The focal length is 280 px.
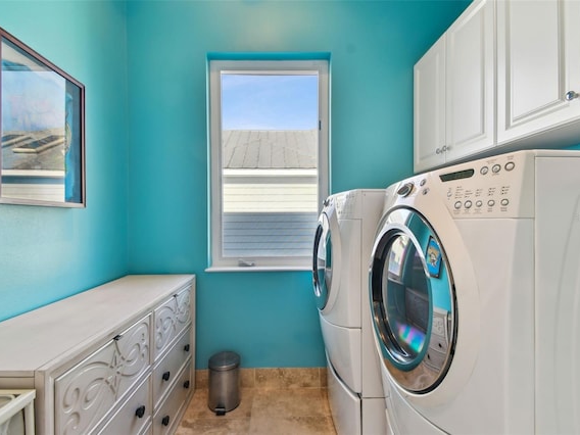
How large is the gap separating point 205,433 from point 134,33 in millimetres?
2523

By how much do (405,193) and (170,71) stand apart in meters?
1.80

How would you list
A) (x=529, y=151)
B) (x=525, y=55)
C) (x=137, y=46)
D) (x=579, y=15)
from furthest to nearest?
(x=137, y=46) > (x=525, y=55) > (x=579, y=15) > (x=529, y=151)

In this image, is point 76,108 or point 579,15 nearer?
point 579,15

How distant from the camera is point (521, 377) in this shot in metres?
0.61

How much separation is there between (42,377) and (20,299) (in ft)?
1.96

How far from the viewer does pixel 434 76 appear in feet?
5.42

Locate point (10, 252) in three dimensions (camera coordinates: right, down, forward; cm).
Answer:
(-106, 13, 102)

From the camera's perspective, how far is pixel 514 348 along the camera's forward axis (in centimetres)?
61

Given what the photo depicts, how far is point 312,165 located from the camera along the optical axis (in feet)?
6.62

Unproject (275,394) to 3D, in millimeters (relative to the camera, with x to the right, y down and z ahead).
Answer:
(-100, 1175, 1827)

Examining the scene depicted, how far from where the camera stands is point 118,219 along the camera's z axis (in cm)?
177

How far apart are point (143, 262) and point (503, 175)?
1965 millimetres

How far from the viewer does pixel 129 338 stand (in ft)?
3.37

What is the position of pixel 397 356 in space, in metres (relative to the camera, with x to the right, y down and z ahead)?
(0.35, 0.45, 0.90)

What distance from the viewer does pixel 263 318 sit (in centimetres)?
190

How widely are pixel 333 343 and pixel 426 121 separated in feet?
4.70

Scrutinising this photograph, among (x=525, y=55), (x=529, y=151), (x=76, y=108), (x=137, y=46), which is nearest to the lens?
(x=529, y=151)

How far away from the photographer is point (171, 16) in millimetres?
1849

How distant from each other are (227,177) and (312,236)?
2.50ft

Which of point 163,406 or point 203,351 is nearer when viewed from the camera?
point 163,406

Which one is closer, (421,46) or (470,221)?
(470,221)

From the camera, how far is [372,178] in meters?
1.93
